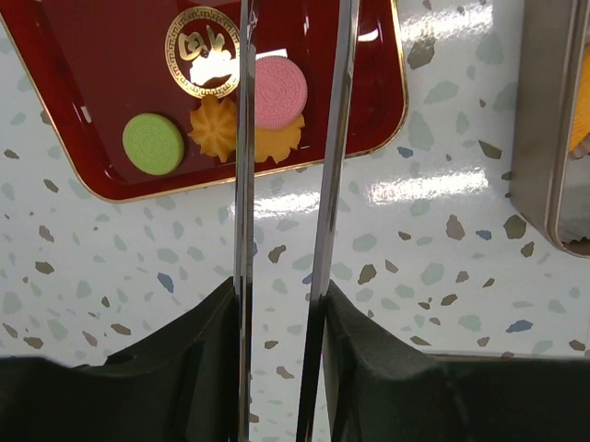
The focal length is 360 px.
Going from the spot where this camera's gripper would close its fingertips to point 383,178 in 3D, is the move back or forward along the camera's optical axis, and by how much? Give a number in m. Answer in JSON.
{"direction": "forward", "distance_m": 0.104}

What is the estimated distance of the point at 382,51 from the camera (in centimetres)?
21.7

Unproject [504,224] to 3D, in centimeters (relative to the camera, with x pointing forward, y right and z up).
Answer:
(25.2, 14.4, 0.0)

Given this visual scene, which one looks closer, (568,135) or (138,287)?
(568,135)

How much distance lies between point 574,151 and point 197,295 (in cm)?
29.5

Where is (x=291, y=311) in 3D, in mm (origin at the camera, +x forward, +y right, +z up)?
(312, -8, -76)

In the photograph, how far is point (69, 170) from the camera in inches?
11.36

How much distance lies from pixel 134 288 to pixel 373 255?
0.718ft

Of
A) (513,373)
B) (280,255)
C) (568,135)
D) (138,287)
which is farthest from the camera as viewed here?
(138,287)

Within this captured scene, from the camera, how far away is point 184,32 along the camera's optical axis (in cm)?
23.0

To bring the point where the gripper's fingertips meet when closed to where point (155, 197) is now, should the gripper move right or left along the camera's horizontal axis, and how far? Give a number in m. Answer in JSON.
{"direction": "left", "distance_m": 0.099}

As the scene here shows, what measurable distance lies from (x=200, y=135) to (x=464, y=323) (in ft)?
0.821

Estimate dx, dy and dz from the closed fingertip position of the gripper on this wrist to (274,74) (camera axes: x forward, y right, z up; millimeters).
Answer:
(72, -8, 116)

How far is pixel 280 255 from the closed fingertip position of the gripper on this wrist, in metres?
0.143

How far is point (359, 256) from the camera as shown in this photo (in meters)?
0.280

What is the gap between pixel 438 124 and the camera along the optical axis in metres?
0.232

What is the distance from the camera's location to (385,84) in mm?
223

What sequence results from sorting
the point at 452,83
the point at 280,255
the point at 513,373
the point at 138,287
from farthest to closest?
the point at 138,287 → the point at 280,255 → the point at 452,83 → the point at 513,373

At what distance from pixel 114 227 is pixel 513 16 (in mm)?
322

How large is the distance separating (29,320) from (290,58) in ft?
1.221

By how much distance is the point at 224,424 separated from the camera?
107mm

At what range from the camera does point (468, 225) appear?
0.257 m

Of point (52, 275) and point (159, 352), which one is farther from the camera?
point (52, 275)

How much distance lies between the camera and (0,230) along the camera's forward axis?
32.6 centimetres

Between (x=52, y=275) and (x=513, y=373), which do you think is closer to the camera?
(x=513, y=373)

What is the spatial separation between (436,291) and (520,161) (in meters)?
0.114

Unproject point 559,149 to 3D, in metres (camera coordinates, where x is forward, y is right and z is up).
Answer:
(0.177, 0.129, 0.037)
